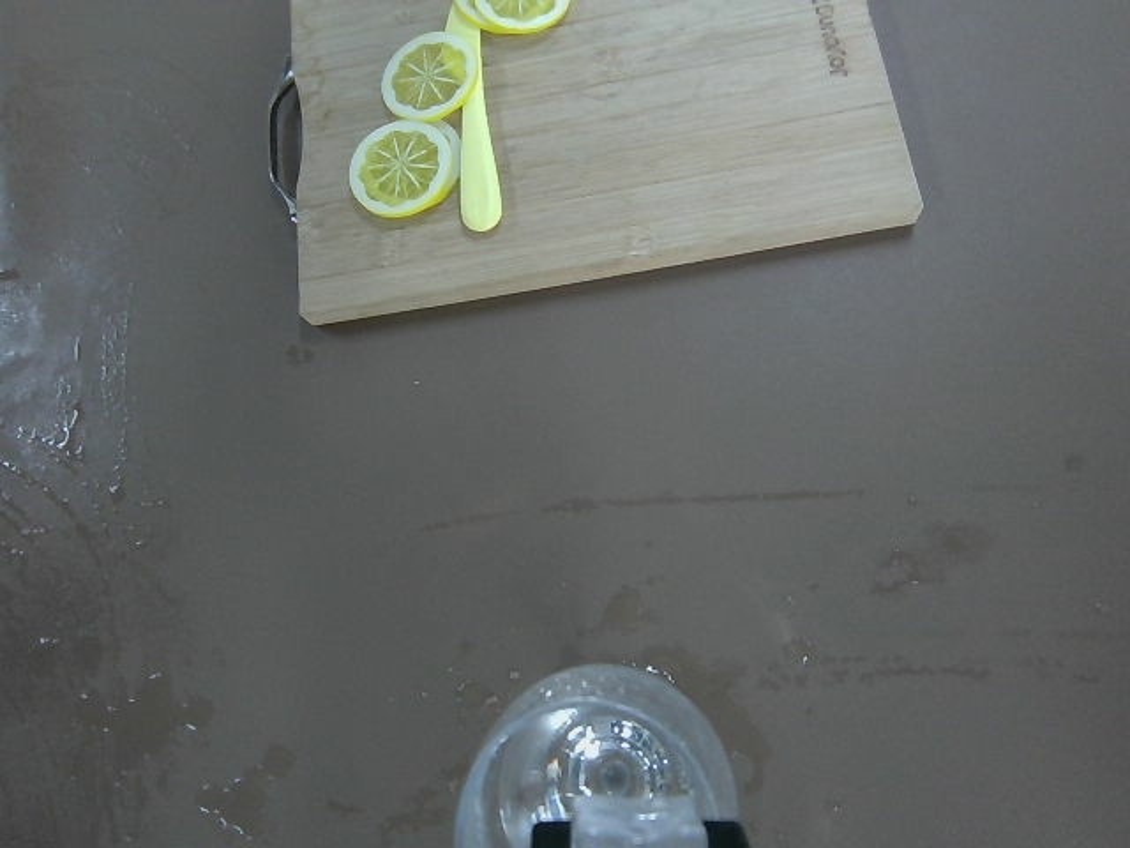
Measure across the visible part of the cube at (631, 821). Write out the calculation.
Actual size ≈ 2.4 cm
Endpoints: (571, 821), (701, 821)
Apparent size = 701 - 571 = 130 px
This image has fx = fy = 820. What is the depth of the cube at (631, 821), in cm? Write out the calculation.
Distance from the camera = focal length · actual size / apparent size = 820 · 2.4 / 130 = 15.1 cm
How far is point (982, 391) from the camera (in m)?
0.396
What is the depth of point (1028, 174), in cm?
42.3
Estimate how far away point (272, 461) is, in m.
0.435
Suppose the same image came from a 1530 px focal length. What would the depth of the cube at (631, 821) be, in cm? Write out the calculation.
Distance from the camera = focal length · actual size / apparent size = 1530 · 2.4 / 130 = 28.2 cm
